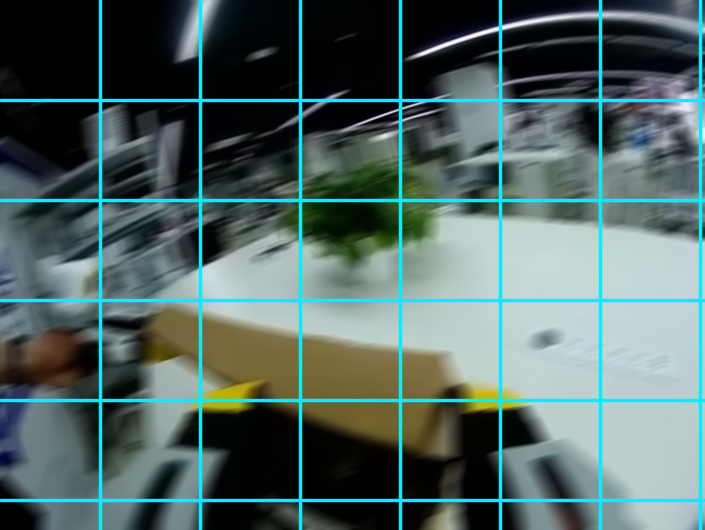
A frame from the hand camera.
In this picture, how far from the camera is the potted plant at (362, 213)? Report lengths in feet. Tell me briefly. Close to 1.9 feet.
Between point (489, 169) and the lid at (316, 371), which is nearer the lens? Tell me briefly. The lid at (316, 371), I think.
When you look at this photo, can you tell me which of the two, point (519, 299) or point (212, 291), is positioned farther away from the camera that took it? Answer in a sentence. It would be point (212, 291).
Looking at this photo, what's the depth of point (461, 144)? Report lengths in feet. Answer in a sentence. I'd estimate 16.0 feet.
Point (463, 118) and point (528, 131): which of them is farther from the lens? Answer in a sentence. Point (463, 118) is more distant.
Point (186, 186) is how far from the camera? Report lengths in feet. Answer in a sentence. Its depth is about 17.4 feet.
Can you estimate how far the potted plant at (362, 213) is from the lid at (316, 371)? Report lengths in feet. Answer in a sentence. I get 1.6 feet.
